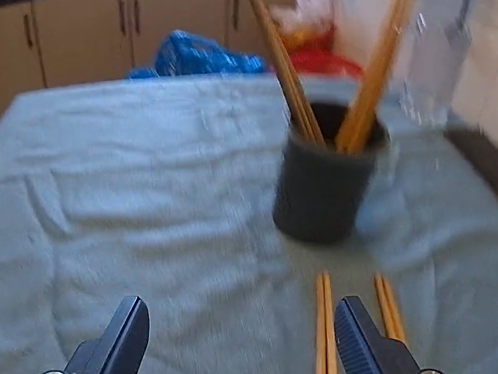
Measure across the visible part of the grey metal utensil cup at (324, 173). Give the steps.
True size ≈ 6.8 cm
Opposite edges: (283, 157), (365, 190)
Size in the image = sqrt((365 - 283)^2 + (190 - 157)^2) = 88 px
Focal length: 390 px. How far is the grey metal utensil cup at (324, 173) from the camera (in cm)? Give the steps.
Distance from the camera = focal length * true size / size in the image = 390 * 6.8 / 88 = 30.1 cm
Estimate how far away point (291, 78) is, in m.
0.28
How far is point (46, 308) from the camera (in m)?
0.25
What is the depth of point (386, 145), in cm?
27.0
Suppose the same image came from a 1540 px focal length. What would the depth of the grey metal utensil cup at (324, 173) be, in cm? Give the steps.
Distance from the camera = focal length * true size / size in the image = 1540 * 6.8 / 88 = 119.0 cm
